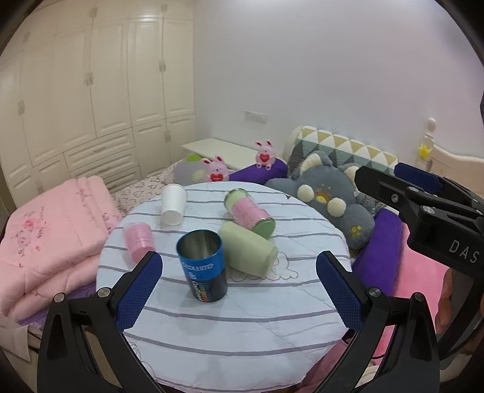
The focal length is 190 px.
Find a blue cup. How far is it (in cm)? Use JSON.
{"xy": [203, 266], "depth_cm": 22.5}
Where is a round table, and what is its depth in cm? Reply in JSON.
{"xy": [230, 339], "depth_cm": 21.5}
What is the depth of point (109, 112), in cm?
133.3
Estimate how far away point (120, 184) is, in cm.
171.3
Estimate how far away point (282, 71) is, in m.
1.095
